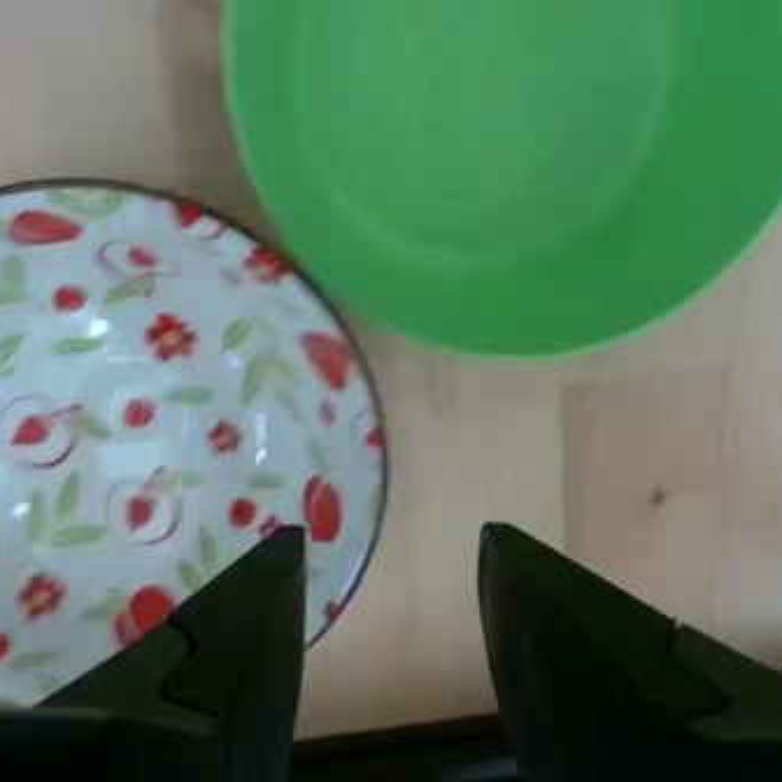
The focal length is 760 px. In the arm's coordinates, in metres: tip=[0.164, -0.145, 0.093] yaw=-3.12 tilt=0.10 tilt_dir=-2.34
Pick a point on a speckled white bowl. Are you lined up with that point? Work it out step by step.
Speckled white bowl: pixel (89, 445)
Where the gripper would land: (335, 465)
Error right in the picture ≈ -0.056 m
Error up in the picture ≈ -0.007 m, ignoring height (the point only appears above the landing spot because of the viewpoint)
Picture right, in the arm's axes = (cos(yaw), sin(yaw)) = (cos(-3.12), sin(-3.12)) = (-1.000, -0.022)
Picture up, in the arm's axes = (-sin(yaw), cos(yaw)) = (0.022, -1.000)
Move = error right × picture right + error up × picture up = -0.056 × (-1.000, -0.022) + (-0.007) × (0.022, -1.000) = (0.056, 0.008) m
Target = tip + move = (0.164, -0.145) + (0.056, 0.008) = (0.220, -0.137) m
Distance to move = √(0.056² + 0.008²) = 0.057 m
Lined up (within 0.02 m)? 0.057 ≥ 0.02, so no
